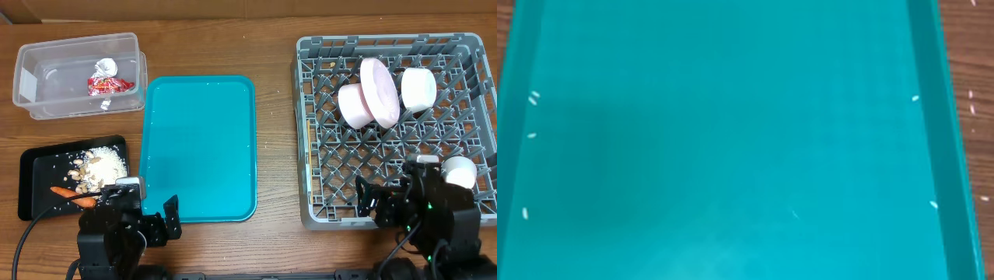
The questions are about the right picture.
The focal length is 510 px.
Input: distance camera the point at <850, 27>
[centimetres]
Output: Its depth is about 39.6 centimetres.
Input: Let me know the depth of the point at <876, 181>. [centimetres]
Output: I'd estimate 34.9 centimetres.
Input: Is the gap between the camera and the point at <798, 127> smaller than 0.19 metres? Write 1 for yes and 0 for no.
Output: 0
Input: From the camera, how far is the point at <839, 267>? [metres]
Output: Looks like 0.319 metres.
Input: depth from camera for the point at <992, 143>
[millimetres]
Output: The point at <992, 143> sits about 388 millimetres away.
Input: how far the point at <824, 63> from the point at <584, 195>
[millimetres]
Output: The distance is about 193 millimetres.
